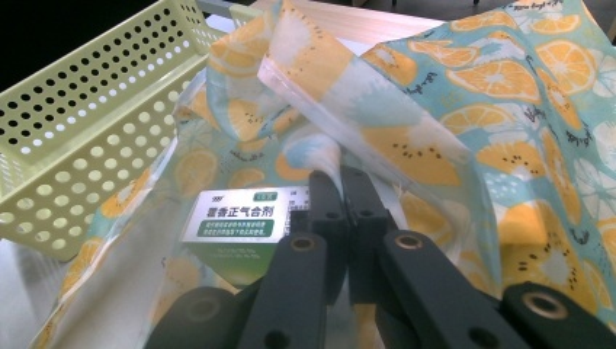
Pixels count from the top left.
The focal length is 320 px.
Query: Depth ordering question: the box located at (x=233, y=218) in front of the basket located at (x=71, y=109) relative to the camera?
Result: yes
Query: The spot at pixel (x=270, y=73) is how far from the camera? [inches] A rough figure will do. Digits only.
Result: 5
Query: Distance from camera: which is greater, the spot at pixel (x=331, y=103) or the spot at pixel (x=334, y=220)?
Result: spot at pixel (x=331, y=103)
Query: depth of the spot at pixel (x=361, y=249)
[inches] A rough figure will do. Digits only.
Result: 3
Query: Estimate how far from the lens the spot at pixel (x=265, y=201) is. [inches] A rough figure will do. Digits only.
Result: 5
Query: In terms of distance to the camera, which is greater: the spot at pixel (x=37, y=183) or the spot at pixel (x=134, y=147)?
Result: spot at pixel (x=134, y=147)
